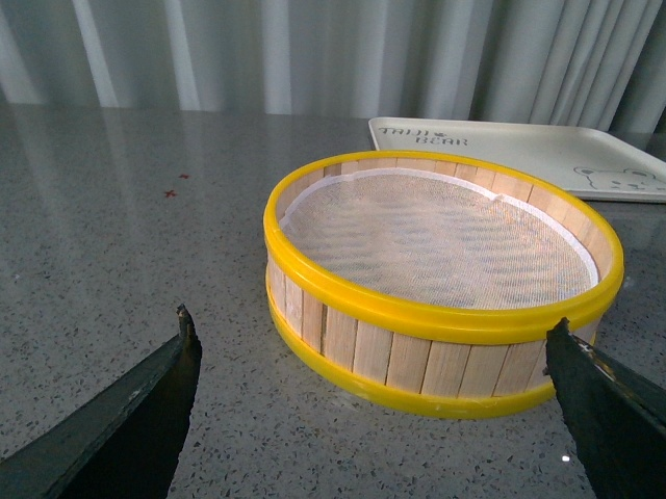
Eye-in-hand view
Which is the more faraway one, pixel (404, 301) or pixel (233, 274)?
pixel (233, 274)
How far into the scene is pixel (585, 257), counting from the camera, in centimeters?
approximately 26.8 centimetres
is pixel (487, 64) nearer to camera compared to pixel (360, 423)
no
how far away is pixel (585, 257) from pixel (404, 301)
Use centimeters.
approximately 15.8 centimetres
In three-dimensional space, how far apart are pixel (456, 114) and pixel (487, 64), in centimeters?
approximately 9.1 centimetres
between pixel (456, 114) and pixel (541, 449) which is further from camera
pixel (456, 114)
